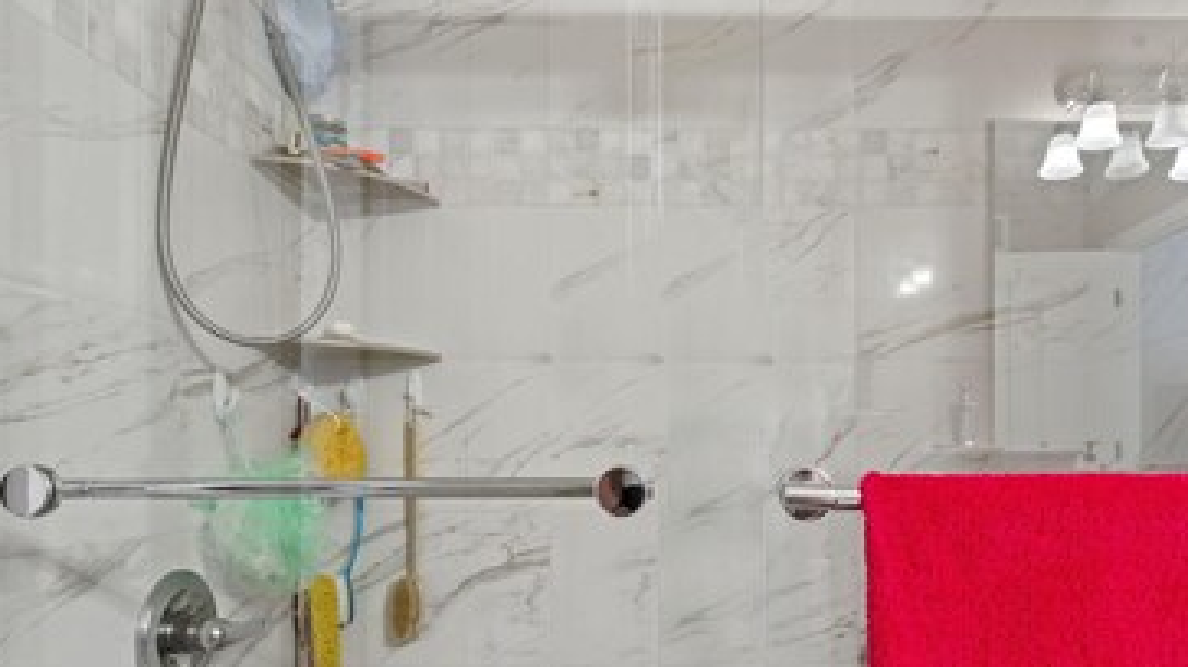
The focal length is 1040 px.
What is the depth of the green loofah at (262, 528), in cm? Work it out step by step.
Opposite edges: (262, 459), (262, 599)
Physical size ~ 13.2 cm
Apparent size = 599 - 459 = 140 px
Distance from the camera = focal length * physical size / apparent size = 1040 * 13.2 / 140 = 98.1 cm
